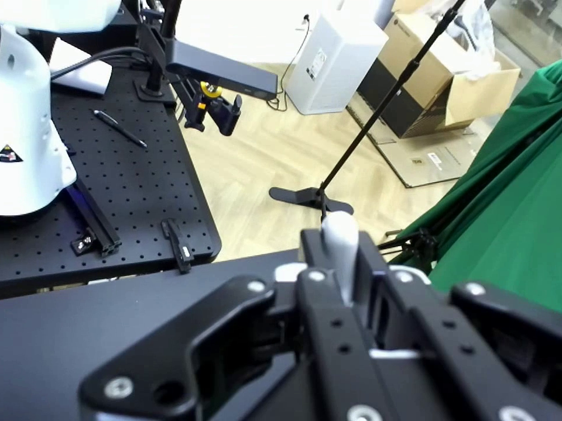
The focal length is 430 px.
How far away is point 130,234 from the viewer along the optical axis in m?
0.713

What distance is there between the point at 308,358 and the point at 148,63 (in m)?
1.026

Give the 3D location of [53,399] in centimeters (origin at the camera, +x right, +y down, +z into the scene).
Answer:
(-28.9, 24.1, 53.0)

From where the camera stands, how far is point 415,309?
0.106 meters

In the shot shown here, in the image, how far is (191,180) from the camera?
0.843m

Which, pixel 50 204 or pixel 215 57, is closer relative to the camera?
pixel 215 57

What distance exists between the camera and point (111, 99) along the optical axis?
2.927ft

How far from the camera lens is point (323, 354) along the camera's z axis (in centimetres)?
8.7

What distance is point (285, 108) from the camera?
2.422 meters

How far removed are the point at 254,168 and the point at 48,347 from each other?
1.526 meters

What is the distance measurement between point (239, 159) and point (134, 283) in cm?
140.6

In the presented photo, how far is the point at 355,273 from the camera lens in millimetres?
156

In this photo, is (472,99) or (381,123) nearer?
(472,99)

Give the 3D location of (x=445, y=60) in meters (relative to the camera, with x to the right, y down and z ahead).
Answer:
(0.871, -0.797, 2.334)

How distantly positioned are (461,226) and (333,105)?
50.74 inches

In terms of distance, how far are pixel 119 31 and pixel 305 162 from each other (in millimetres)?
1365

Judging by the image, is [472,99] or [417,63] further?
[472,99]

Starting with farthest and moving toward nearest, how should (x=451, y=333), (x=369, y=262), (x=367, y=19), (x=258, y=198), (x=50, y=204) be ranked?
(x=367, y=19)
(x=258, y=198)
(x=50, y=204)
(x=369, y=262)
(x=451, y=333)

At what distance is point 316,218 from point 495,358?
190.2 centimetres

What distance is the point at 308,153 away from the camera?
2259 mm

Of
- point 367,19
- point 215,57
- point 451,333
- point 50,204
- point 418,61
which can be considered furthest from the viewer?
point 367,19

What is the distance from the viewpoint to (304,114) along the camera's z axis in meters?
2.454

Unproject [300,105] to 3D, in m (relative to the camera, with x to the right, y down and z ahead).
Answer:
(0.109, -0.595, 2.443)
